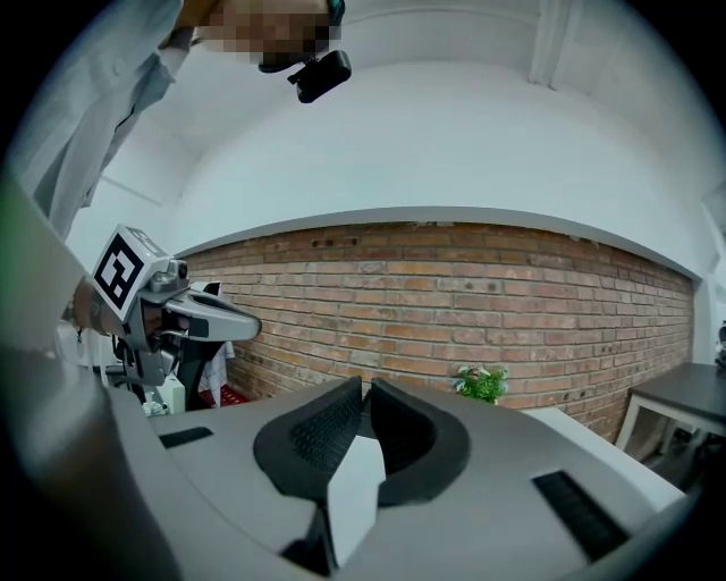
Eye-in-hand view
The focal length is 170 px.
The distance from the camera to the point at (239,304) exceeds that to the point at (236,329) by 737 millimeters.
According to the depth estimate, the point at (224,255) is 1033 millimeters from the camera.
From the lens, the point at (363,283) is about 688 millimeters away.
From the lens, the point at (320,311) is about 723 millimeters away.
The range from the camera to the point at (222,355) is 729 millimeters.
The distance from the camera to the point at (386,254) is 682 millimeters.
